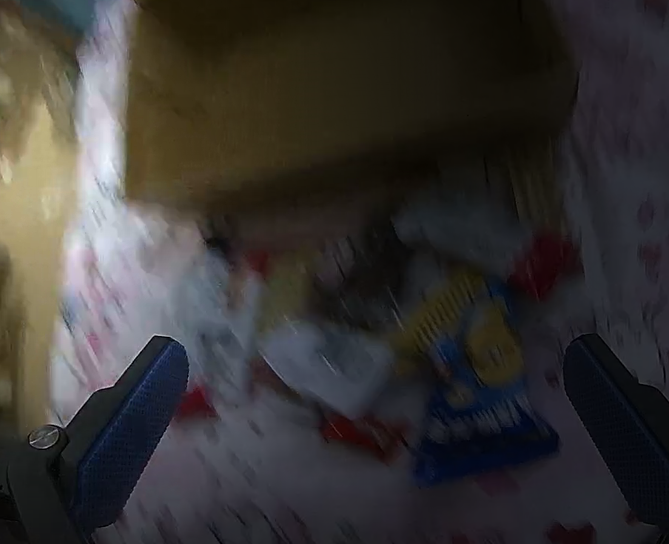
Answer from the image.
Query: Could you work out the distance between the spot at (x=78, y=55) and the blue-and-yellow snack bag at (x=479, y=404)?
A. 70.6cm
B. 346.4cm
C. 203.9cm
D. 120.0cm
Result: A. 70.6cm
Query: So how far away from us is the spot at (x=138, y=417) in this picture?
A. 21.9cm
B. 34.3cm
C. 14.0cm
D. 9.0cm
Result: D. 9.0cm
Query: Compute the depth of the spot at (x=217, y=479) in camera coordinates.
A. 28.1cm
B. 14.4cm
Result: A. 28.1cm
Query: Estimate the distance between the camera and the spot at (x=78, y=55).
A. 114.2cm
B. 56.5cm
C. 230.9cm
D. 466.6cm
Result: B. 56.5cm
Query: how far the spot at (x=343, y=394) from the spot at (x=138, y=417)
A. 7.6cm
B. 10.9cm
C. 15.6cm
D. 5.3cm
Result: C. 15.6cm
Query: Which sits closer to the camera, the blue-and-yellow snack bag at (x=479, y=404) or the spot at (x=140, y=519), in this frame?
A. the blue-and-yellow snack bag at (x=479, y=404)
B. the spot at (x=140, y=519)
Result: A. the blue-and-yellow snack bag at (x=479, y=404)
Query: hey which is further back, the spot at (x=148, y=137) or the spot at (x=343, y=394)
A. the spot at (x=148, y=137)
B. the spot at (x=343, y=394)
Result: A. the spot at (x=148, y=137)
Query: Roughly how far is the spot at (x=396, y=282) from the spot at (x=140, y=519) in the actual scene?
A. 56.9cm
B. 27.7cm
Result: B. 27.7cm
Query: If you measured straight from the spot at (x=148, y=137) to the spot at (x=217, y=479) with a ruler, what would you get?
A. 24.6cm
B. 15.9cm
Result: A. 24.6cm
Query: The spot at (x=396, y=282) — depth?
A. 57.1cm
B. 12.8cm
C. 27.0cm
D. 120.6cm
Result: C. 27.0cm
